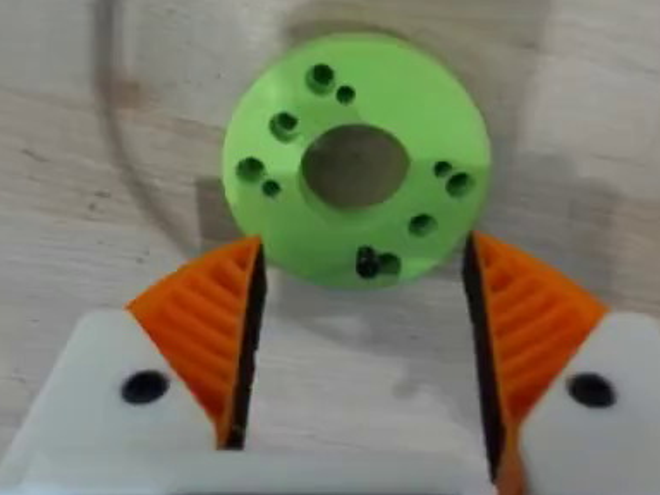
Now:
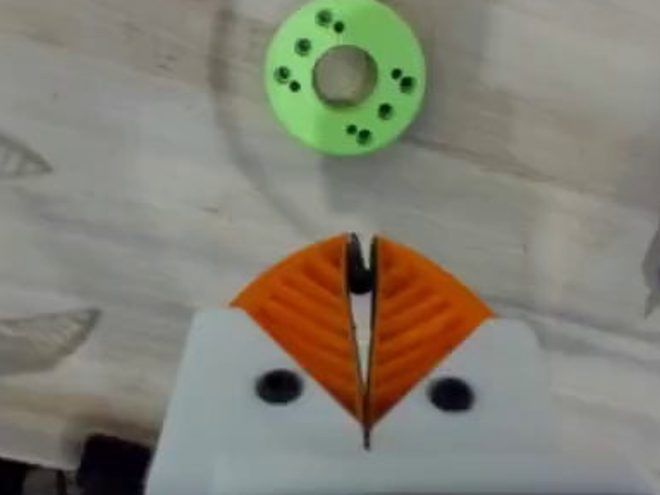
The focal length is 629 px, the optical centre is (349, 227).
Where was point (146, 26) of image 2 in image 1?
[57, 152]
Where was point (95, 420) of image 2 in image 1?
out of view
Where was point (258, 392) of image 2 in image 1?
on the gripper
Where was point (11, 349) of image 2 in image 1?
out of view
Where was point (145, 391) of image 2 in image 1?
out of view
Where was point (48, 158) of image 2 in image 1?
out of view
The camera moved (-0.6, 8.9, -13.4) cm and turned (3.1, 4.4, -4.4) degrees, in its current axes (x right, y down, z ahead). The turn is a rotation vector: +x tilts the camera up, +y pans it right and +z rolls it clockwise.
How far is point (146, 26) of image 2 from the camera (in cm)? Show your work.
Match in image 1: (57, 152)
Lens distortion: small
With the camera's turn undone = (57, 152) rotated by (-3.1, -4.4, 4.4) degrees = (4, 159)
Parallax in x = 4 - 146 = -142 px
Pixels from centre = 4 - 349 = -345 px
Depth = (focal length * move right - pixels from centre * move ahead) / parallax = (629 * (-0.6) - (-345) * (-13.4)) / (-142) = (-377.4 - 4623) / (-142) = -5000.4 / (-142) = 35.2 cm
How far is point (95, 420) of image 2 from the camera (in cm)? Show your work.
Match in image 1: out of view, so can't triangulate
Depth ≈ 45.8 cm
